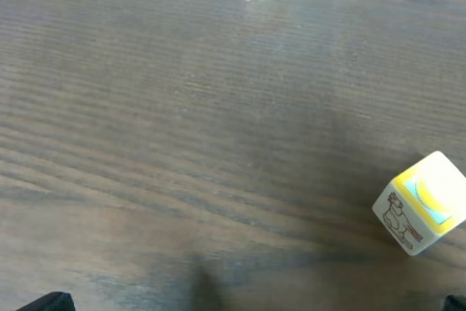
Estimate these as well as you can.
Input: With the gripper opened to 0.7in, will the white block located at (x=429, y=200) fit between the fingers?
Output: Nope.
